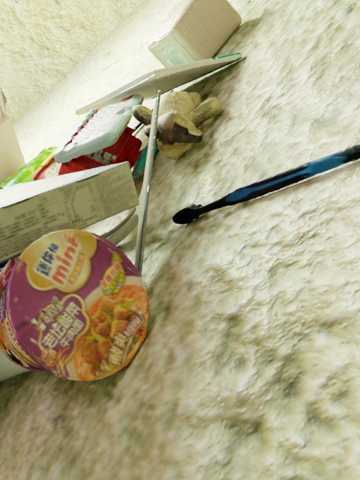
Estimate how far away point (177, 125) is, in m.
0.701
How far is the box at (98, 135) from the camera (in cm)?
75.9
